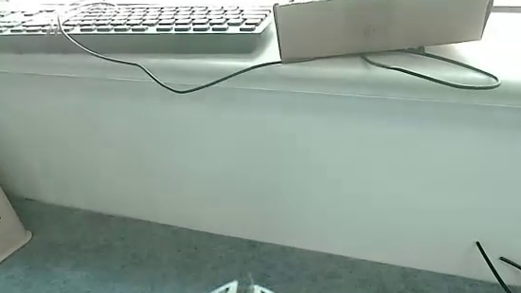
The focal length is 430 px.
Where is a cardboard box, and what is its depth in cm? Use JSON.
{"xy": [328, 19], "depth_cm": 37.1}
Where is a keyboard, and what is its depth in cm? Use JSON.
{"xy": [121, 28], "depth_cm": 43.8}
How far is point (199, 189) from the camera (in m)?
0.580
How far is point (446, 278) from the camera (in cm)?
52.4
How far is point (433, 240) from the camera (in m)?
0.503
